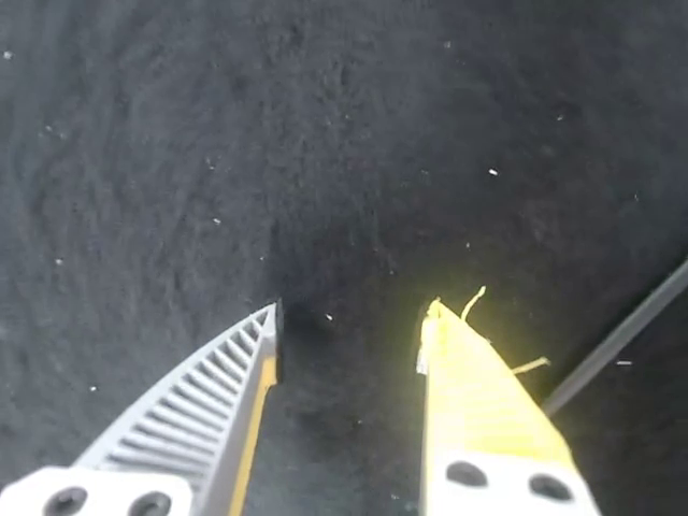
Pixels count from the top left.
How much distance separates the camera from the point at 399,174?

4.6 in.

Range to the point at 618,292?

4.7 in.

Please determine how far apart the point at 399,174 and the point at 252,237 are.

1.5 in.

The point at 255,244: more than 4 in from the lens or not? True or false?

True.

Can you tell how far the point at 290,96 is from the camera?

4.6 in.

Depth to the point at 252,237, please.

4.8 in.

